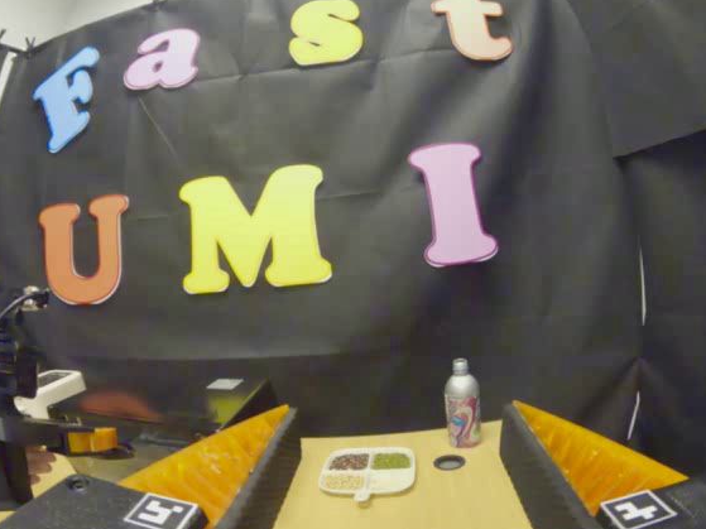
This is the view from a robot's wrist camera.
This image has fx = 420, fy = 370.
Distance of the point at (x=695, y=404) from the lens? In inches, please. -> The camera is 23.6 in from the point at (x=695, y=404).
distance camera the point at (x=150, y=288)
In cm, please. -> 93.9 cm, roughly.
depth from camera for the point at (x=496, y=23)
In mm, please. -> The point at (x=496, y=23) sits about 902 mm away.
